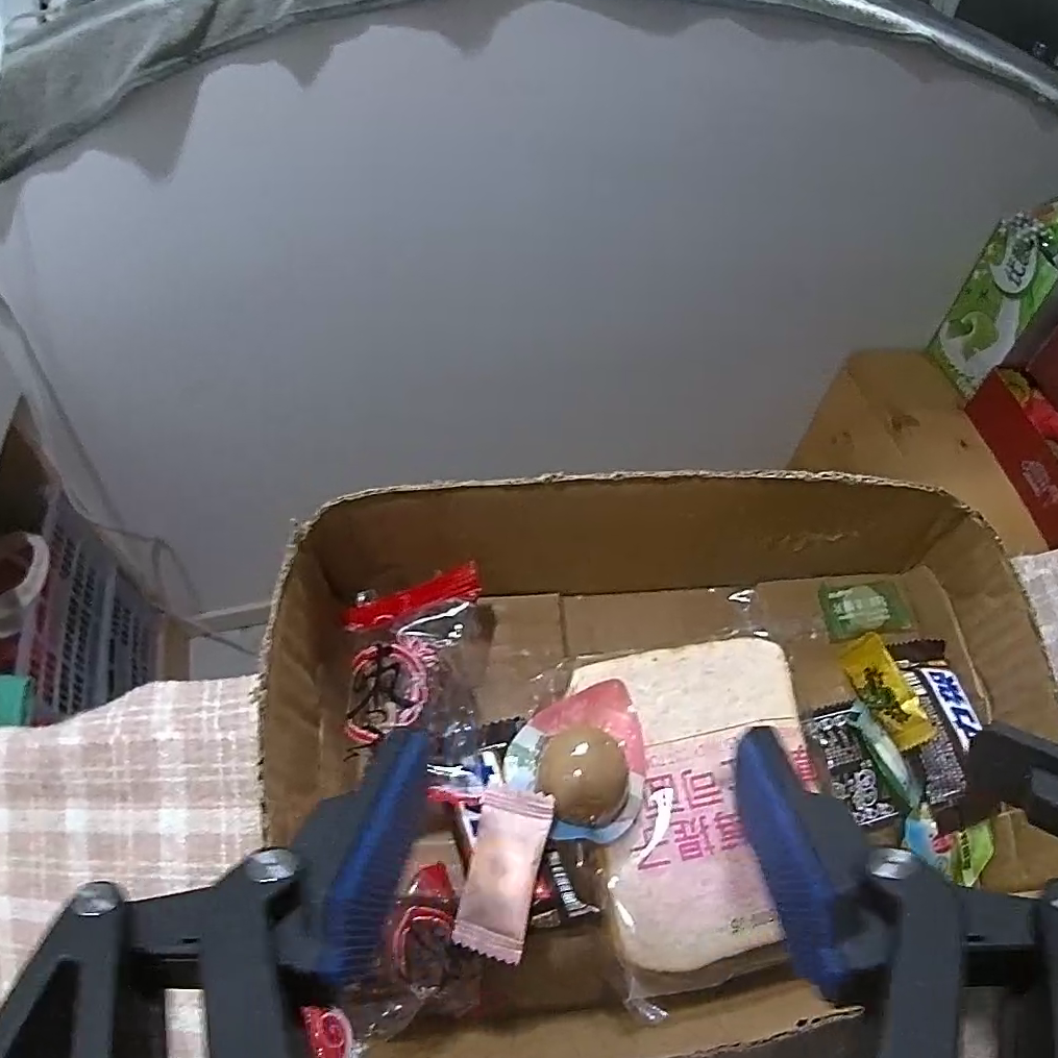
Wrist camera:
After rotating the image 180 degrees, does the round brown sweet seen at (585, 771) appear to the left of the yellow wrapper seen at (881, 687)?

no

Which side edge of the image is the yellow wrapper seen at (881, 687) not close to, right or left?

left

